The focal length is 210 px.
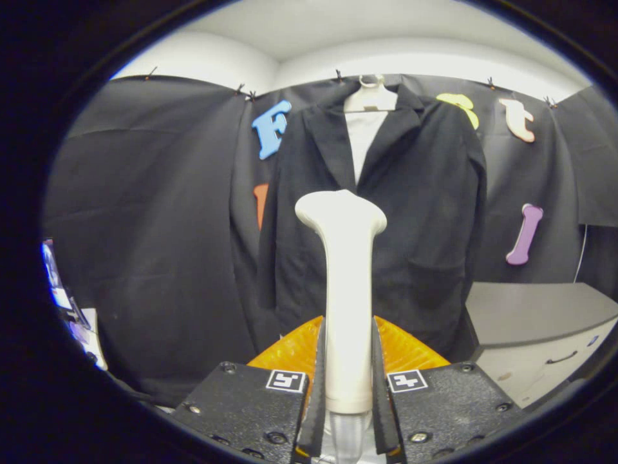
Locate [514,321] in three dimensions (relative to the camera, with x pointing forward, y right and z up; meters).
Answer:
(0.180, 0.333, -0.181)

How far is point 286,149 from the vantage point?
417 millimetres

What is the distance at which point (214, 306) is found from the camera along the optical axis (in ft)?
3.105

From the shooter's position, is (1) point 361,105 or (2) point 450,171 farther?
(1) point 361,105

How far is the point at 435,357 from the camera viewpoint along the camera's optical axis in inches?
2.66

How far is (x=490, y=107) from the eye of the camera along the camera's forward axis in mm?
465

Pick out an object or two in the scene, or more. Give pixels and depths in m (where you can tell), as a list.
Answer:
- black cloth wall (147, 212)
- dark jacket (423, 212): 0.291 m
- white garment steamer (344, 283): 0.127 m
- grey-topped cabinet (536, 312)
- dark drawer handle (562, 359)
- white hanger (371, 98)

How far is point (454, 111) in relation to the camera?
26.6 cm

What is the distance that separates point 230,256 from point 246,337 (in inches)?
23.51

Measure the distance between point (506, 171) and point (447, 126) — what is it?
1.857 ft

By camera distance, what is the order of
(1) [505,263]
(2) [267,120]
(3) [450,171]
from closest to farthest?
(3) [450,171]
(1) [505,263]
(2) [267,120]

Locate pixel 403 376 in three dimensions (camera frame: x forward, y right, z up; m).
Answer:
(0.055, 0.032, -0.065)

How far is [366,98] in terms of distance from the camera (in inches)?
13.41

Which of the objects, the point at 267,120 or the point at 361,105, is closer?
the point at 361,105

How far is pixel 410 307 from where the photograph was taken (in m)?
0.291

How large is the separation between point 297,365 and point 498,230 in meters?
0.886

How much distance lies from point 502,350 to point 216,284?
1.115 metres

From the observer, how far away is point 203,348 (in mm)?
883
